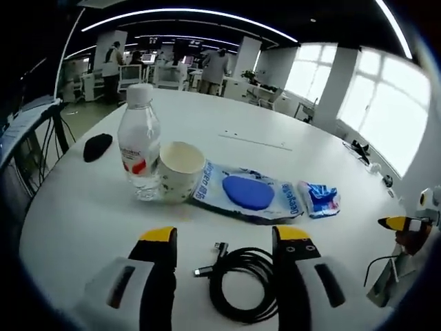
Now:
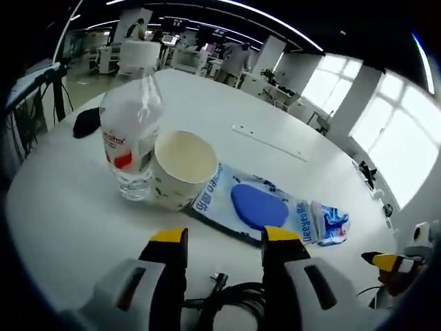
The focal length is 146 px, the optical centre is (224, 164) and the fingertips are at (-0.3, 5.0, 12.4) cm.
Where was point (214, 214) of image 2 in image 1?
[210, 201]
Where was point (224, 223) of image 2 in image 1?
[220, 205]
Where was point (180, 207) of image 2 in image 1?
[184, 198]
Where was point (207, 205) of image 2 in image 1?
[204, 195]
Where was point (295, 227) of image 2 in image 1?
[283, 204]
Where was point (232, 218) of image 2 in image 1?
[226, 202]
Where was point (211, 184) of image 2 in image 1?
[205, 178]
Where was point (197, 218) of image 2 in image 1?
[197, 205]
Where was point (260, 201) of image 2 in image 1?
[248, 187]
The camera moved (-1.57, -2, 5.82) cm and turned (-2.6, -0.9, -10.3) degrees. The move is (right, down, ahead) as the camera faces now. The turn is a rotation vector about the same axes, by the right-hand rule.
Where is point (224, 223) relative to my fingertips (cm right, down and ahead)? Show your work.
In image 1: (220, 205)
Lens distortion: too large to triangulate
Estimated depth ≈ 17.8 cm
Right of the camera ≈ 0.0 cm
Down from the camera ≈ 7.7 cm
Offset = (right, down, depth) - fingertips = (0.0, 7.7, 17.8) - (-0.3, 5.0, 12.4) = (0.3, 2.7, 5.4) cm
Would closing now pinch that exact spot? no
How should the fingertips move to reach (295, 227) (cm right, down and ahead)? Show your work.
In image 1: (283, 204)
Lens distortion: too large to triangulate
Estimated depth ≈ 21.6 cm
Right of the camera ≈ 12.3 cm
Down from the camera ≈ 11.2 cm
Offset = (right, down, depth) - fingertips = (12.3, 11.2, 21.6) - (-0.3, 5.0, 12.4) = (12.6, 6.2, 9.2) cm
Would closing now pinch that exact spot? no
